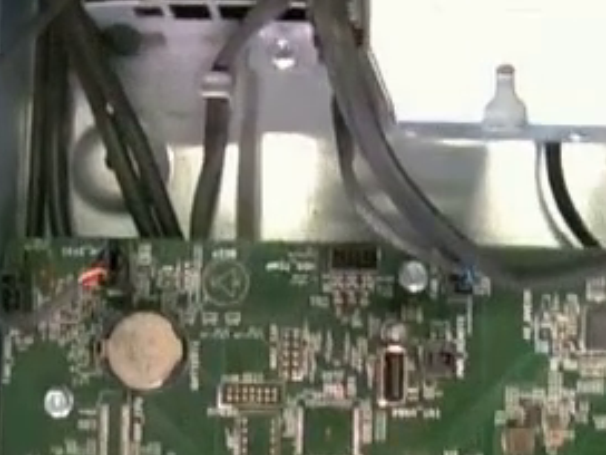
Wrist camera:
Query: Distance from camera: which is greater, the surface at (74, 10) or the surface at (377, 103)? Reply in plain English.
Result: The surface at (74, 10) is the farther one.
Query: From the camera, how far is the surface at (359, 326)? [cm] Reply in plain English.
Result: About 23.6 centimetres.
Query: Depth estimate for the surface at (337, 322), please. [cm] Reply in plain English.
Result: It's roughly 23.6 centimetres from the lens.
Query: Has the surface at (339, 255) got more than 11 centimetres of space between it and the camera?
Result: Yes.
Query: Please tell me the depth of the surface at (370, 438) as seen from the camera. [cm] Reply in plain English.
Result: Approximately 23.1 centimetres.
Query: Along the viewing direction, how far away is the surface at (464, 215)? [cm] Reply in plain English.
Result: It's about 25.5 centimetres away.
Query: Estimate the real-world distance between the surface at (337, 322) and the surface at (359, 326). [cm] Reply in plain English.
Result: Somewhere around 0.6 centimetres.
